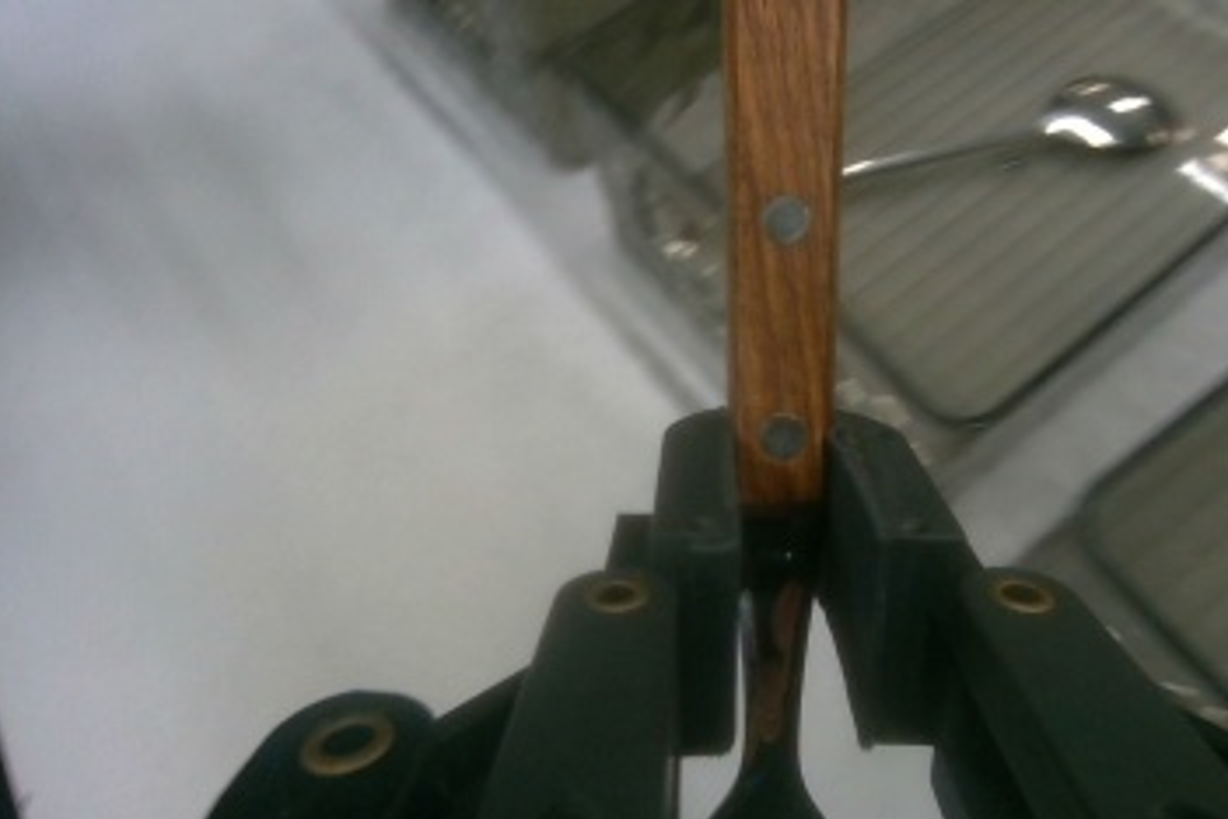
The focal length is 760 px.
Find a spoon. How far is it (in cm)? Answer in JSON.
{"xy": [1110, 117], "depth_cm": 27.8}
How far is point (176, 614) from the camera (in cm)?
22.8
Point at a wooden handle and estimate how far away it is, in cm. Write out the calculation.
Location: (767, 225)
Opposite edges: (729, 253), (834, 253)
Apparent size = 834 − 729 = 105 px
Actual size ≈ 1.1 cm
Depth = focal length × actual size ÷ apparent size = 760 × 1.1 ÷ 105 = 8.0 cm
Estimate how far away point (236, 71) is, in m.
0.327
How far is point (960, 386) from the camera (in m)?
0.240
